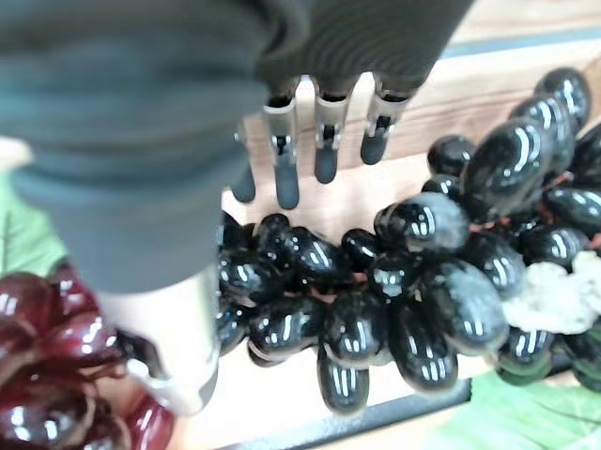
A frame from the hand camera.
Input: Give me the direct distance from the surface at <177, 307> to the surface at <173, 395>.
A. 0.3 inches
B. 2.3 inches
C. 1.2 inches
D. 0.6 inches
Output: C.
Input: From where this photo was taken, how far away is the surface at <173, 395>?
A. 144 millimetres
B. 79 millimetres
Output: B.
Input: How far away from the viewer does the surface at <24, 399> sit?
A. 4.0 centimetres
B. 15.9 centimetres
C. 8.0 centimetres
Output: C.
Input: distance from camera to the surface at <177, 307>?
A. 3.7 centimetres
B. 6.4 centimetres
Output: B.
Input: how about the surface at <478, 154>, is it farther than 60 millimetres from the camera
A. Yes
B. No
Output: A.
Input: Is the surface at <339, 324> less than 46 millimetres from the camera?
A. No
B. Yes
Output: A.
